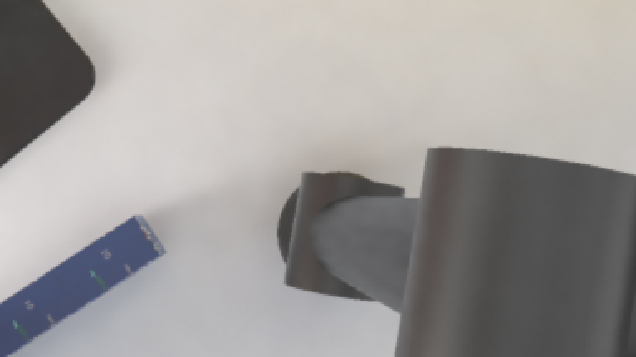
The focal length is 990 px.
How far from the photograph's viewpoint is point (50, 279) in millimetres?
784

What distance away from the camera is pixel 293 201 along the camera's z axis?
80.2 centimetres

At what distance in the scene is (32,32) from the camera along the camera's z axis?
82.6 centimetres

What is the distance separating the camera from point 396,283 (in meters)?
0.41

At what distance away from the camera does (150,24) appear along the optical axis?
0.84m

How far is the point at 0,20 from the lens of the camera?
0.83 m
